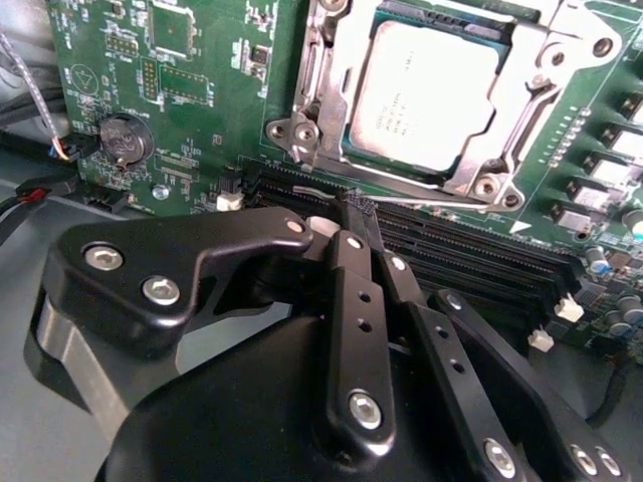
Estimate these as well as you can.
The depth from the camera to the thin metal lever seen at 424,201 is 157 millimetres.
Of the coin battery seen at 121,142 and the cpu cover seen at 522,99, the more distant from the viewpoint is the coin battery.
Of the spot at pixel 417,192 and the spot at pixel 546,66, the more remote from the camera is the spot at pixel 417,192.
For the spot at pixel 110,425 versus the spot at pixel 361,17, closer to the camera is the spot at pixel 110,425.
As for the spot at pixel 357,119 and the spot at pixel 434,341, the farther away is the spot at pixel 357,119.
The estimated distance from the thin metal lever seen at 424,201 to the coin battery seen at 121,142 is 130 millimetres.
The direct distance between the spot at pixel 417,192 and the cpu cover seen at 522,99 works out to 48 millimetres.
